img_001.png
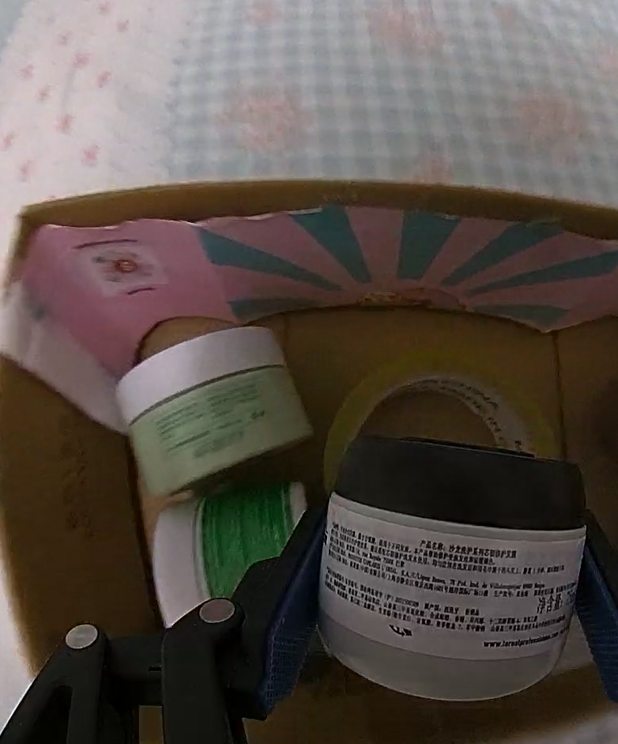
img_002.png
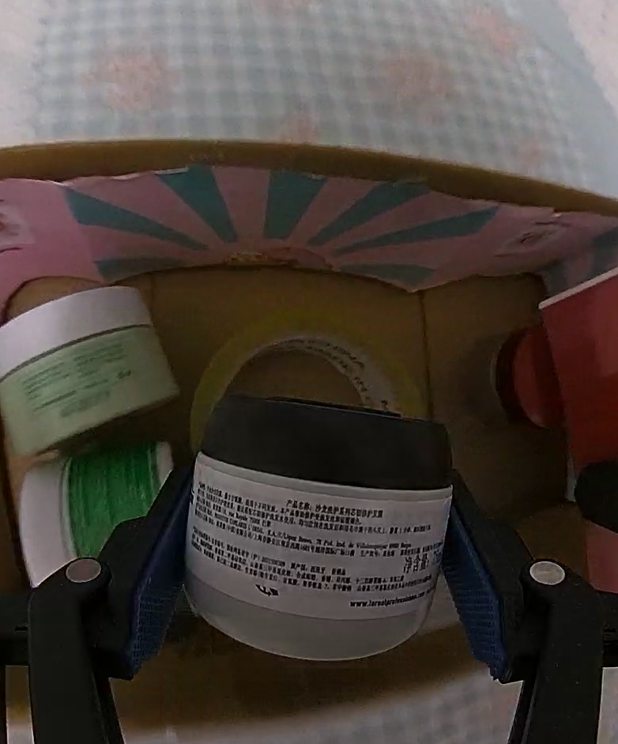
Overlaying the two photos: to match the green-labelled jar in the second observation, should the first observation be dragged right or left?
left
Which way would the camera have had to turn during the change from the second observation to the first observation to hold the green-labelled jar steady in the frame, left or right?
right
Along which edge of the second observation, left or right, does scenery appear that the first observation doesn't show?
right
